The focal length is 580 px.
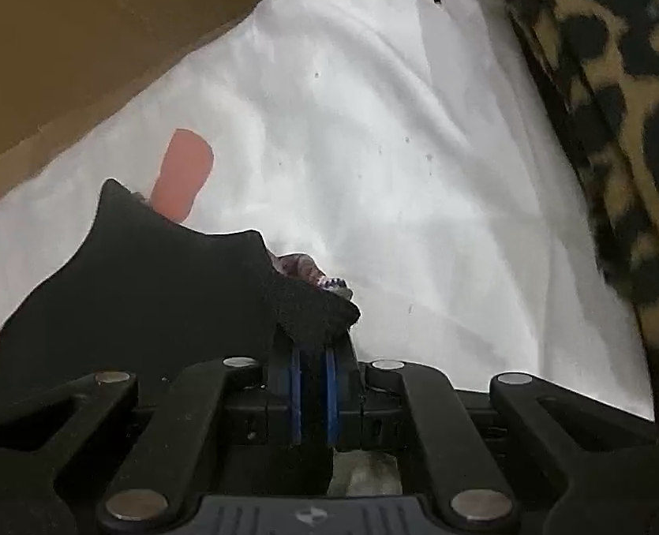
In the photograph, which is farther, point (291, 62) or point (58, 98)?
point (58, 98)

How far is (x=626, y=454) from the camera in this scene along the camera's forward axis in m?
0.065

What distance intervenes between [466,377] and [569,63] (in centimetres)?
11.4

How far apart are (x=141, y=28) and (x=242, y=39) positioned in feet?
0.400

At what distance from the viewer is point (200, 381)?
90mm

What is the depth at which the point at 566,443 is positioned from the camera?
7.0 cm

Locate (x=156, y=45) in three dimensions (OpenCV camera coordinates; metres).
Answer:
(-0.134, -0.169, 0.418)

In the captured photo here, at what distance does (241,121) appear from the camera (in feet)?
1.053

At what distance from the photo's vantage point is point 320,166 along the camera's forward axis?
27.5 centimetres

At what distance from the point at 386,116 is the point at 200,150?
127mm

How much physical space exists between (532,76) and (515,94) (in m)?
0.010

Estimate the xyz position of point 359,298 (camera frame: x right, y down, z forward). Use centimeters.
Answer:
(1.2, 1.3, 24.1)

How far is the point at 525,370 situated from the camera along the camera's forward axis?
0.635 feet

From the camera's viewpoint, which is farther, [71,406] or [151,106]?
[151,106]

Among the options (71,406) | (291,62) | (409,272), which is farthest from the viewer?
(291,62)

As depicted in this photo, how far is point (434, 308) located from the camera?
22.2 centimetres

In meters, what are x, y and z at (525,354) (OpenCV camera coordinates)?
(0.068, 0.031, 0.196)

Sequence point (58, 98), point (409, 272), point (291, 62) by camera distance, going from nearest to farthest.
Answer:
1. point (409, 272)
2. point (291, 62)
3. point (58, 98)

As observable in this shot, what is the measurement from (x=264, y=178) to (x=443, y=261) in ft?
0.374

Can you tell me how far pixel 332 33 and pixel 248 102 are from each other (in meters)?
0.069

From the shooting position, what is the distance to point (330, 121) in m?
0.274

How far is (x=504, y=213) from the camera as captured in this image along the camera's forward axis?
0.713 feet

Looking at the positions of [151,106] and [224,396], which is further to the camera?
[151,106]
